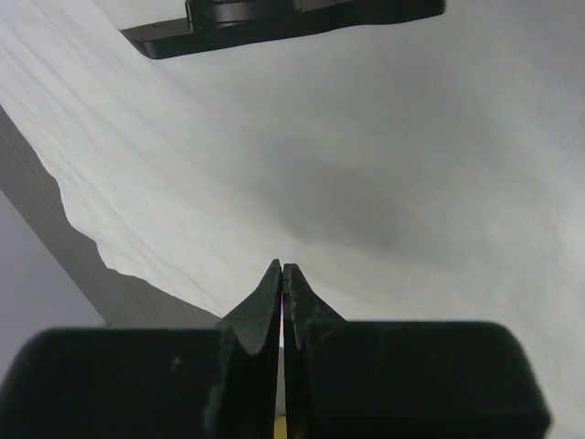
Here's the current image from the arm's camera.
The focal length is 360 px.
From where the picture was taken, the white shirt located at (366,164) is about 12 centimetres away.
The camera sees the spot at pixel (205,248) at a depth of 22 centimetres.
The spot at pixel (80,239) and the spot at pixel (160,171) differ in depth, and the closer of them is the spot at pixel (160,171).
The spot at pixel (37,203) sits 34 centimetres from the camera.
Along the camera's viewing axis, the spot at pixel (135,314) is 43 centimetres out.
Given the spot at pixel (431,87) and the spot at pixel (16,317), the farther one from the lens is the spot at pixel (16,317).
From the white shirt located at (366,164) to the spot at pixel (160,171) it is 12 centimetres.
